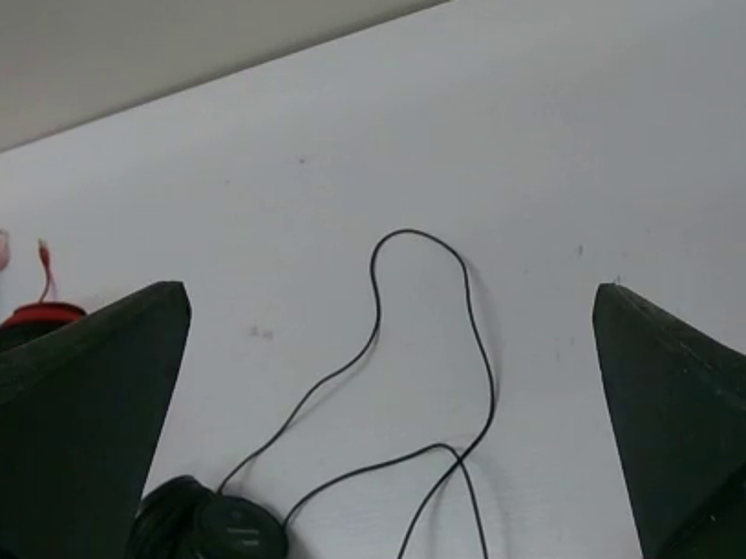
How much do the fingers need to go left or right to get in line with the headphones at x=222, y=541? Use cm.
left by 11.6
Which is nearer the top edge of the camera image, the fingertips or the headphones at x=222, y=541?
the fingertips
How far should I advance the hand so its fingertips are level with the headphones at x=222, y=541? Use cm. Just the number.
4.7
